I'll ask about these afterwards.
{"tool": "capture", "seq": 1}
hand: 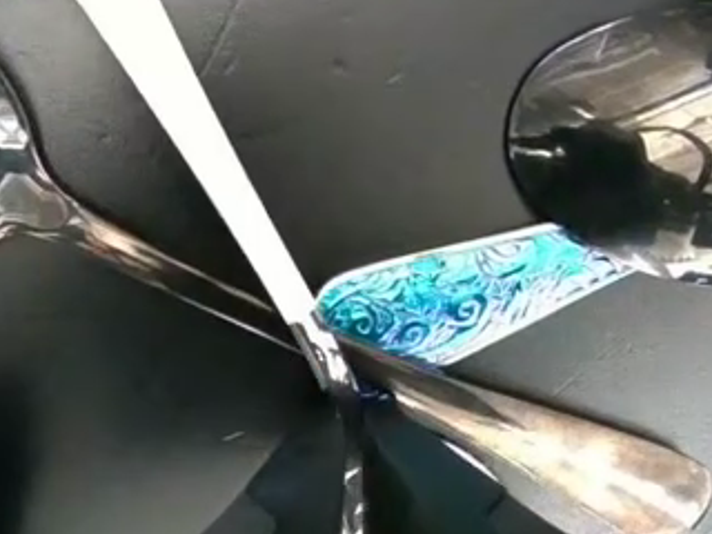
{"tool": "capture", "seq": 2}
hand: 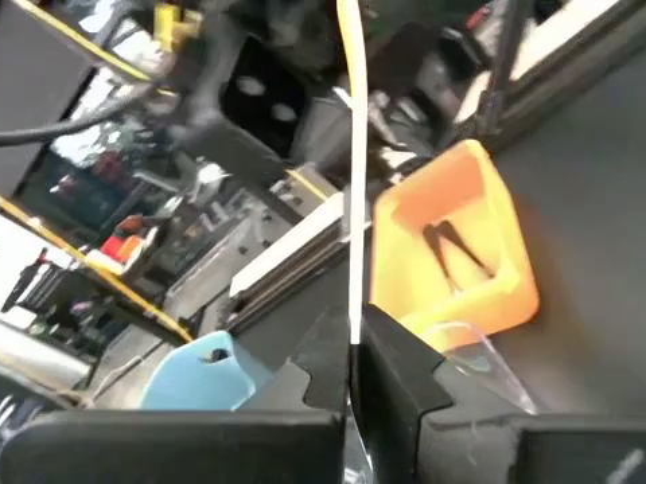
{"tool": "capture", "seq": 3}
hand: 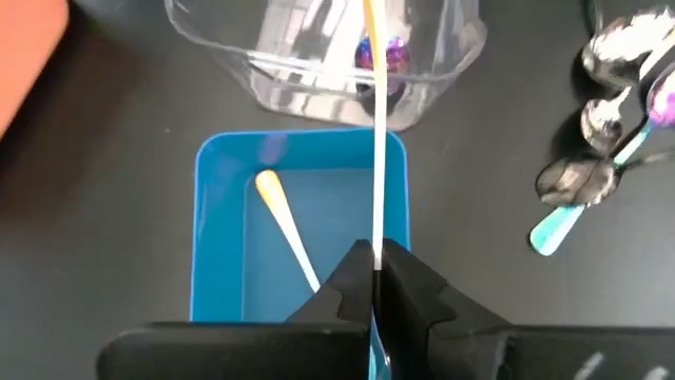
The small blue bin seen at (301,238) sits 10.6 in from the camera.
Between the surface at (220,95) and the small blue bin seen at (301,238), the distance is 5.5 in.
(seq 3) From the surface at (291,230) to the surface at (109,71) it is 8.6 in.
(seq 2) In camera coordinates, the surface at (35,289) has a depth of 86.3 in.
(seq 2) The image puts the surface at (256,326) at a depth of 27.3 in.
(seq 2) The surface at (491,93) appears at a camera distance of 18.9 in.
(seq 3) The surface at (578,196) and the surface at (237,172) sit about 10.3 in from each other.
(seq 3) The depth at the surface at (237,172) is 10.2 in.
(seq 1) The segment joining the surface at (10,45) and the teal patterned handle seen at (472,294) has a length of 3.0 in.
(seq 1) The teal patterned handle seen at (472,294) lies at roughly 4.5 in from the camera.
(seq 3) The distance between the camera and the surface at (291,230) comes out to 10.5 in.
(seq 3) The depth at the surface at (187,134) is 11.3 in.
